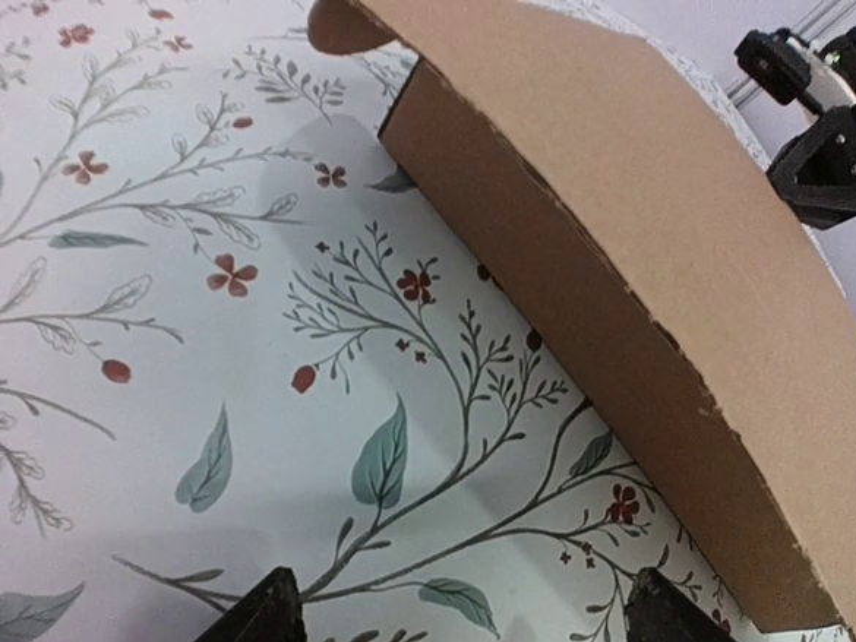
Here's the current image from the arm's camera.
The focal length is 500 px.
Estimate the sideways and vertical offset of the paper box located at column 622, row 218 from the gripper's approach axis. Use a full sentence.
The alignment correction needed for the paper box located at column 622, row 218 in gripper coordinates is 3.2 cm to the right and 7.0 cm up.
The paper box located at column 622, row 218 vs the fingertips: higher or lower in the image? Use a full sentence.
In the image, the paper box located at column 622, row 218 appears higher than the fingertips.
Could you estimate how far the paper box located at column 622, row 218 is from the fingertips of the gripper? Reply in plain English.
Straight-line range from the fingertips to the paper box located at column 622, row 218: 8.4 cm.
